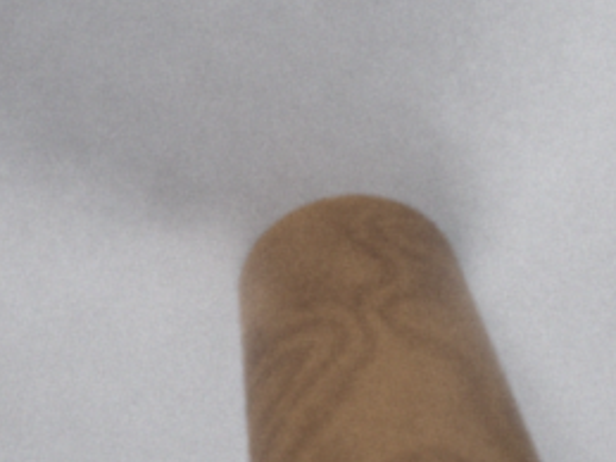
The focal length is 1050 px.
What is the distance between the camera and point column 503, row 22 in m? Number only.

0.152

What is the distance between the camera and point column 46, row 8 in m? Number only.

0.144

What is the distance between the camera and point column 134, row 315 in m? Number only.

0.172

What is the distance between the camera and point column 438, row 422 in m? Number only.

0.120

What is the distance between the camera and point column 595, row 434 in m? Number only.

0.193

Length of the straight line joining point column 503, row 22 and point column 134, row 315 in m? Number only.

0.074

